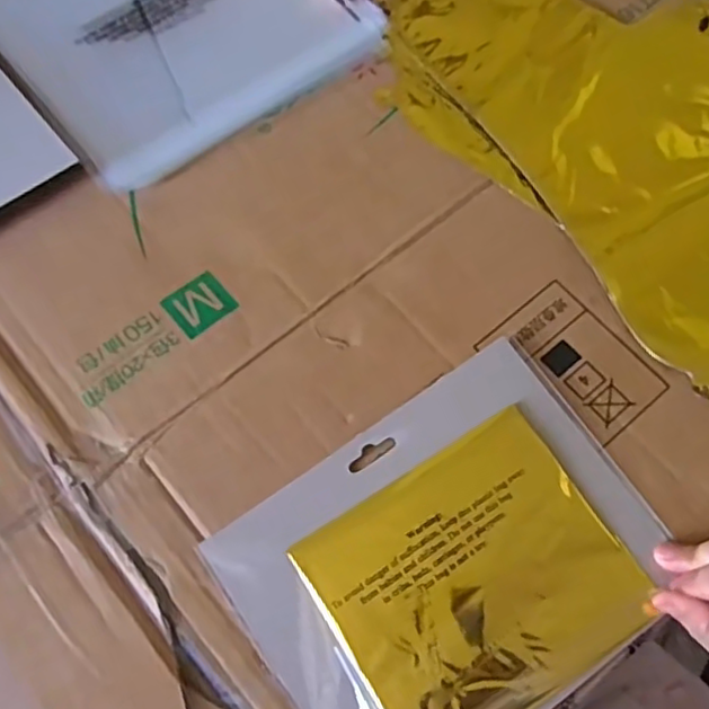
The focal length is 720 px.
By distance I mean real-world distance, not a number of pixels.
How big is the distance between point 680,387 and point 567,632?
5.77 inches

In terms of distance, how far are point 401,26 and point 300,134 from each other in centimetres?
10.9

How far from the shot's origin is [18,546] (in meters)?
0.386

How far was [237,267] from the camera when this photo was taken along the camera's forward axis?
441 millimetres

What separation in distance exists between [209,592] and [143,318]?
0.535 ft

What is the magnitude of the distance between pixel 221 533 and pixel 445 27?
0.367m

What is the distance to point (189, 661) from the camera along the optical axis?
0.350 m

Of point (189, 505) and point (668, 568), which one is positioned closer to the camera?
point (668, 568)

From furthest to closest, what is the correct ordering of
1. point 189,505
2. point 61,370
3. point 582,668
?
point 61,370, point 189,505, point 582,668

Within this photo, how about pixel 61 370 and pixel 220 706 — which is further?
pixel 61 370

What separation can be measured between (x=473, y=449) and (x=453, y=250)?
0.127m

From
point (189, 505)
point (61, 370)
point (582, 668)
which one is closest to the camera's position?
point (582, 668)

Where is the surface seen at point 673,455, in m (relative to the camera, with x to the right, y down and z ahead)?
(0.172, 0.055, 0.360)

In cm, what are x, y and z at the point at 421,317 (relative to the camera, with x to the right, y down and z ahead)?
(4.1, -1.9, 41.3)

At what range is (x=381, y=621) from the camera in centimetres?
33.6

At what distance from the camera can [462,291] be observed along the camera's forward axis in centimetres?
41.8

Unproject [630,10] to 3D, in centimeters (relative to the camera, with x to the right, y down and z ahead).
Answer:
(19.4, -23.4, 49.6)

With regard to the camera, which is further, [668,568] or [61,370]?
[61,370]

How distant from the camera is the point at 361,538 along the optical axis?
0.354 m

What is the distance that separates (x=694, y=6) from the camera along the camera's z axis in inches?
19.42

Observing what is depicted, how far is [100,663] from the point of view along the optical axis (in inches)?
13.87

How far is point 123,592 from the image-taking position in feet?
1.206
